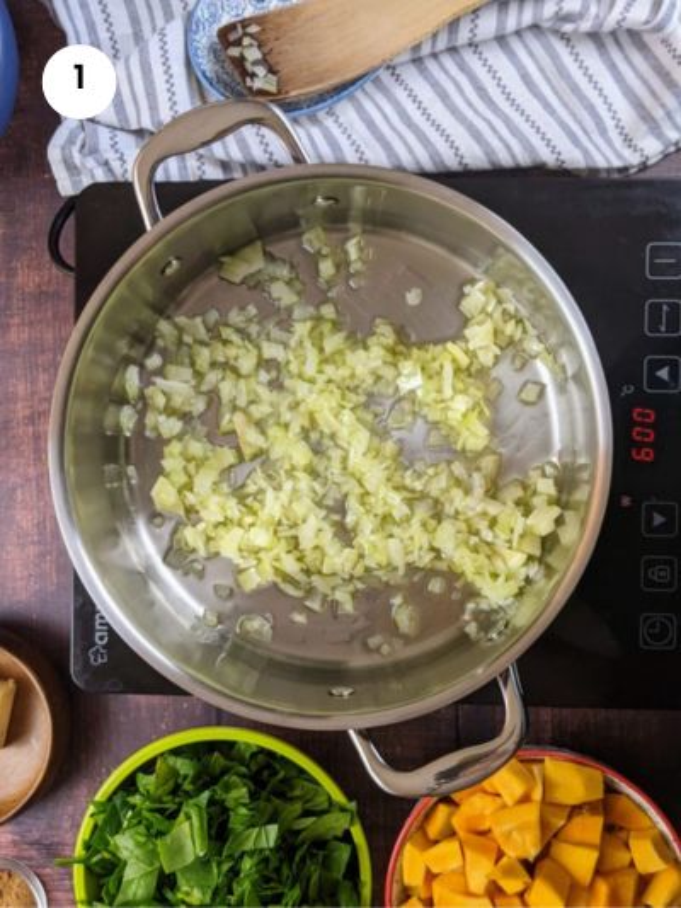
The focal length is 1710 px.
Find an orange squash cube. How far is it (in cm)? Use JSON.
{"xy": [479, 861], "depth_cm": 89.1}
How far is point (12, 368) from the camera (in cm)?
94.8
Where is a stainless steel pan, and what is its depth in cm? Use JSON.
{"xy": [331, 644], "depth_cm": 90.3}
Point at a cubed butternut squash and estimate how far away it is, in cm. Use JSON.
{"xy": [571, 782], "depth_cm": 89.0}
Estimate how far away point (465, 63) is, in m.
0.924
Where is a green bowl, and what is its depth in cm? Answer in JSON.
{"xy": [213, 736], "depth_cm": 90.2}
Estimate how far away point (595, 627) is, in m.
0.873
